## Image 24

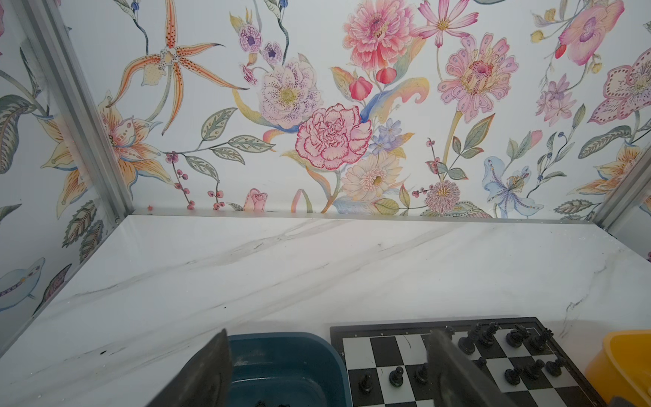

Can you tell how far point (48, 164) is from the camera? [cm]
40.8 cm.
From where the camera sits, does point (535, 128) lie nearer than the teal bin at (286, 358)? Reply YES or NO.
NO.
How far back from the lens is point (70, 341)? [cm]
32.0 cm.
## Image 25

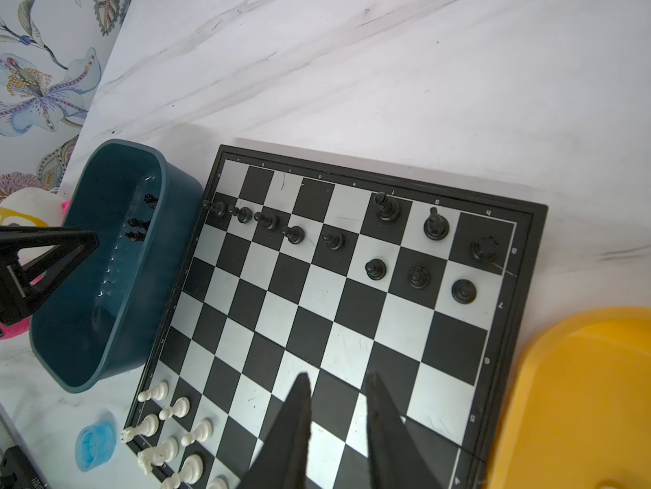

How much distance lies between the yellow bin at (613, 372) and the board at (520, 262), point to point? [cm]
7.8 cm.
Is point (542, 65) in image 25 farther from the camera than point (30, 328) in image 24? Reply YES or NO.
NO.
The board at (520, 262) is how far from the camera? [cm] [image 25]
17.9 cm.
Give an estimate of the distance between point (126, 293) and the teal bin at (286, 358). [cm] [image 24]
26.6 cm.
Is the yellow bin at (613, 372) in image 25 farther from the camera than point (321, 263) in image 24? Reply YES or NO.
NO.
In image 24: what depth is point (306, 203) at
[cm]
59.8 cm.
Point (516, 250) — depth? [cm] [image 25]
18.0 cm.
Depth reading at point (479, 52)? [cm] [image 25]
22.9 cm.
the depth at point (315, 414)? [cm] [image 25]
22.2 cm.
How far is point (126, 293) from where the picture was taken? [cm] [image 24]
37.9 cm.
